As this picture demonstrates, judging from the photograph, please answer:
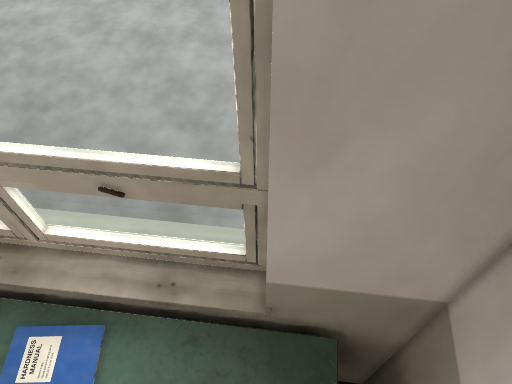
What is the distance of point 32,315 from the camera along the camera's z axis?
1382mm

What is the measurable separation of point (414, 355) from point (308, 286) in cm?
50.1

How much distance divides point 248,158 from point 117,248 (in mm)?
714

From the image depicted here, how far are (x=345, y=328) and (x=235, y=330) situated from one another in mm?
376

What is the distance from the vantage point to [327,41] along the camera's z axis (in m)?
0.497

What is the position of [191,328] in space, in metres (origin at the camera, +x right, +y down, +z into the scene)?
(-0.219, 0.463, 1.349)

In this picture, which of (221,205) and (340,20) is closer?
(340,20)

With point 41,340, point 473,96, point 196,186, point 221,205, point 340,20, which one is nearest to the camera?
point 340,20

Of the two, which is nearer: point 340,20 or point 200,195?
point 340,20

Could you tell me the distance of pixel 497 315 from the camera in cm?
83.8

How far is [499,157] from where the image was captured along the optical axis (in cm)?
62.2

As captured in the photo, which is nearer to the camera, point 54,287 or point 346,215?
point 346,215

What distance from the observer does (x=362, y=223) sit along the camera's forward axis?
0.822m

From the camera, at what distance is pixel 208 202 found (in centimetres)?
106.8

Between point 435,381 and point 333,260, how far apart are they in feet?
1.668

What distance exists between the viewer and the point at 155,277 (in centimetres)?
135.0

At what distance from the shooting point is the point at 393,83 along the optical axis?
0.536 meters

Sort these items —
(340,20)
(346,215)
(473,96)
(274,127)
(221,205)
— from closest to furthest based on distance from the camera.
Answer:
(340,20) < (473,96) < (274,127) < (346,215) < (221,205)

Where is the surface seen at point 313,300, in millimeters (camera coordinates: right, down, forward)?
(173, 326, 1194)

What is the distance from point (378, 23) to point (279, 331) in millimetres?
1102

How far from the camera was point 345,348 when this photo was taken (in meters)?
1.554

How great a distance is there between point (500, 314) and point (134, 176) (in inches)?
34.93

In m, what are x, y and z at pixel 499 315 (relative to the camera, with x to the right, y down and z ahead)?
(0.508, 0.258, 0.830)
